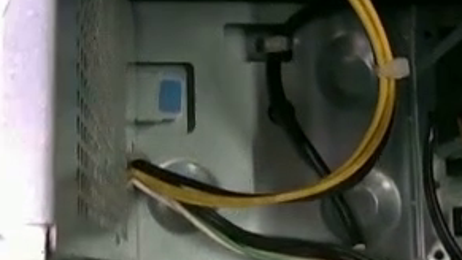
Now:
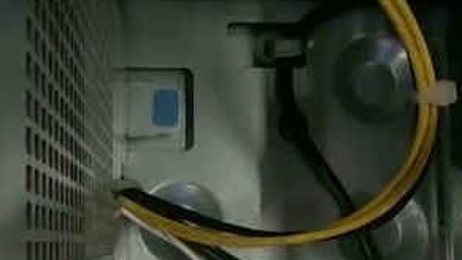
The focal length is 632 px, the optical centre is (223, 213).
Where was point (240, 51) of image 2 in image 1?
[235, 48]
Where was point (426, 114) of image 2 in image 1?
[385, 87]
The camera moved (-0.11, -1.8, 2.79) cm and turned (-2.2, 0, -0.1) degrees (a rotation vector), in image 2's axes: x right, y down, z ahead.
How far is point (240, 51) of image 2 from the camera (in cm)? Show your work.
Same point in image 1: (235, 48)
Lens distortion: small
Without the rotation = (235, 48) rotated by (2.2, 0, 0.1) degrees = (235, 22)
Disparity in y = 22 - 51 = -29 px
Pixels from centre = 22 - 213 = -191 px
Depth = (focal length · move down - pixels from centre · move ahead) / disparity = (632 · (-1.8) - (-191) · 2.79) / (-29) = (-1137.6 - (-532.89)) / (-29) = -604.71 / (-29) = 20.9 cm
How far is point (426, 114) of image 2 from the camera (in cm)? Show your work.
Same point in image 1: (385, 87)
Lens distortion: small
Without the rotation = (385, 87) rotated by (2.2, 0, 0.1) degrees = (387, 62)
Disparity in y = 62 - 114 = -52 px
Pixels from centre = 62 - 213 = -151 px
Depth = (focal length · move down - pixels from centre · move ahead) / disparity = (632 · (-1.8) - (-151) · 2.79) / (-52) = (-1137.6 - (-421.29)) / (-52) = -716.31 / (-52) = 13.8 cm
